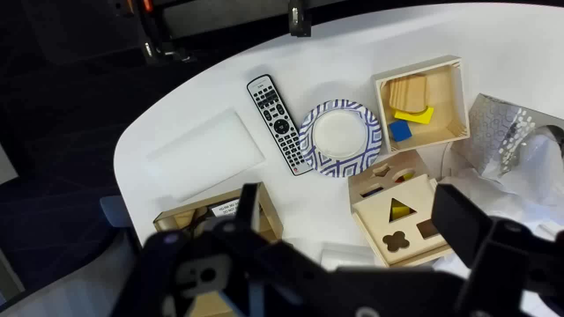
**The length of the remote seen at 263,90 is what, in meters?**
0.204 meters

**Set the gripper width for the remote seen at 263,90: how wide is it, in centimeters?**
4.6 centimeters

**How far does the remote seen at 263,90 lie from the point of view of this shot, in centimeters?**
59.5 centimeters

